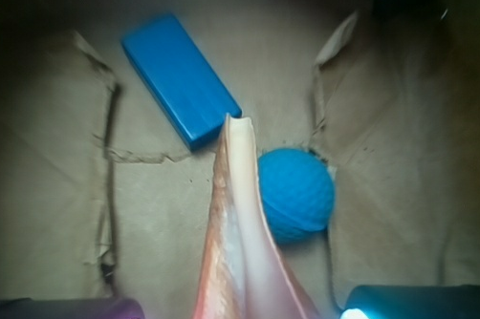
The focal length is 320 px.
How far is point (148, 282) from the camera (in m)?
0.14
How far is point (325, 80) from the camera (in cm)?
15.0
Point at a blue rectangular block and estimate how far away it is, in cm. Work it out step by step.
Pixel: (167, 59)
Endpoints: (156, 97), (207, 62)
Size in pixels = √((207 - 156)² + (97 - 62)²) = 62 px
True size ≈ 2.9 cm
Depth = focal length × true size / size in pixels = 320 × 2.9 / 62 = 15.0 cm
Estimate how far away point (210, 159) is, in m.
0.15
